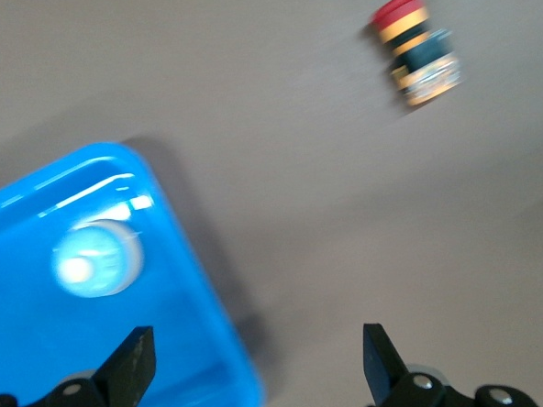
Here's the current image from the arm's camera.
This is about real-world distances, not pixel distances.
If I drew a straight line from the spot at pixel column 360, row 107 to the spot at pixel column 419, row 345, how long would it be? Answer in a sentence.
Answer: The spot at pixel column 419, row 345 lies at a distance from the spot at pixel column 360, row 107 of about 21.3 cm.
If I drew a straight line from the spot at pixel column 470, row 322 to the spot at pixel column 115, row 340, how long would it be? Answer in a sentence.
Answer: The spot at pixel column 115, row 340 lies at a distance from the spot at pixel column 470, row 322 of about 31.5 cm.
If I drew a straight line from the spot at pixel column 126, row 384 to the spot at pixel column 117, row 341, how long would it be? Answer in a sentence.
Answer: The spot at pixel column 117, row 341 lies at a distance from the spot at pixel column 126, row 384 of about 22.2 cm.
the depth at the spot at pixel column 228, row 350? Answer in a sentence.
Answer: Looking through the camera, the spot at pixel column 228, row 350 is about 28.1 cm away.
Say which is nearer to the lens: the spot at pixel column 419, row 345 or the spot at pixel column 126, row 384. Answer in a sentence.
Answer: Between the spot at pixel column 419, row 345 and the spot at pixel column 126, row 384, the one closer to the camera is the spot at pixel column 126, row 384.
